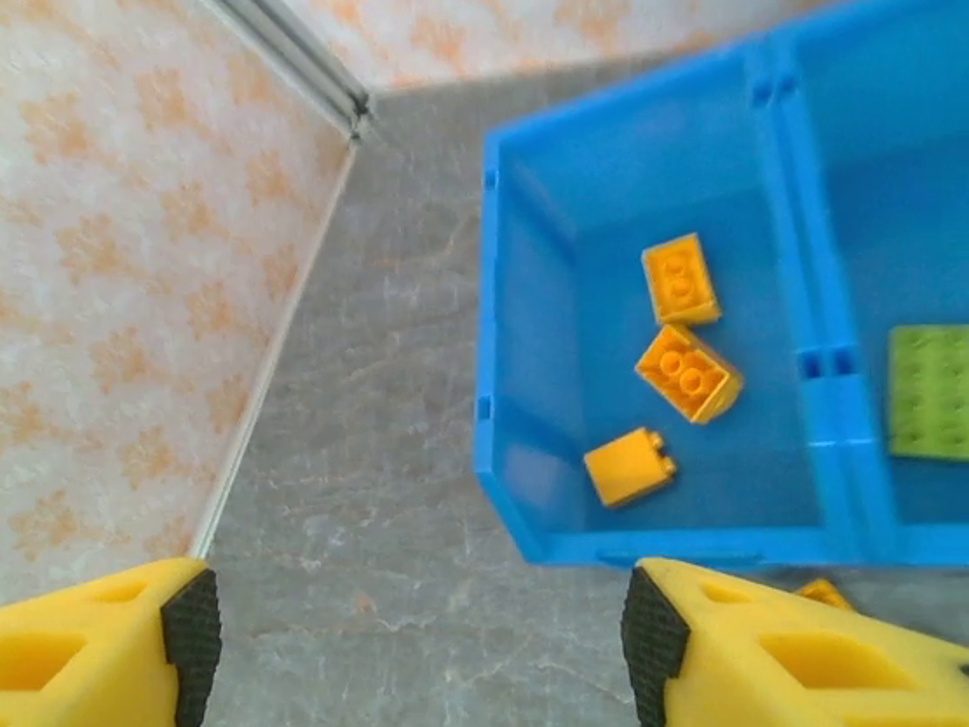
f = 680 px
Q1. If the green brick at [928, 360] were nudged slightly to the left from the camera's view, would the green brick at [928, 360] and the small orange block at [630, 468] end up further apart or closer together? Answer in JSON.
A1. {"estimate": "closer together"}

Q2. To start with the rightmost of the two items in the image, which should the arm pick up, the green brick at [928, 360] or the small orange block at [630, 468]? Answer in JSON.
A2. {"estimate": "the green brick"}

